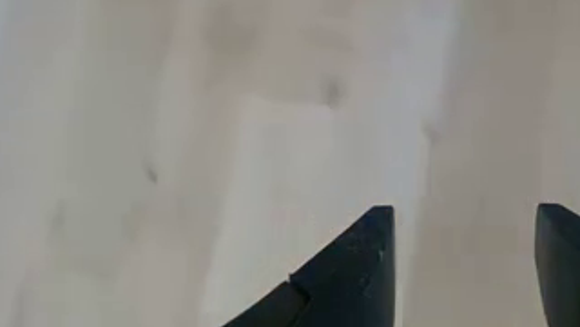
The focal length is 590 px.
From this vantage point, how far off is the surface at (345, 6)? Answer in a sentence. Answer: Looking through the camera, the surface at (345, 6) is about 28.3 centimeters away.
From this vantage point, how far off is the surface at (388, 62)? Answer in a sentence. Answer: Looking through the camera, the surface at (388, 62) is about 27.5 centimeters away.
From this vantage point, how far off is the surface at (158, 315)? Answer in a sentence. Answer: Looking through the camera, the surface at (158, 315) is about 30.0 centimeters away.
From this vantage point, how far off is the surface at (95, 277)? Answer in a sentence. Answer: Looking through the camera, the surface at (95, 277) is about 31.0 centimeters away.
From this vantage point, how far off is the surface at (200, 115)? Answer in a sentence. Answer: Looking through the camera, the surface at (200, 115) is about 30.0 centimeters away.
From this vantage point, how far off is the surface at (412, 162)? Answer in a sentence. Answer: Looking through the camera, the surface at (412, 162) is about 26.9 centimeters away.
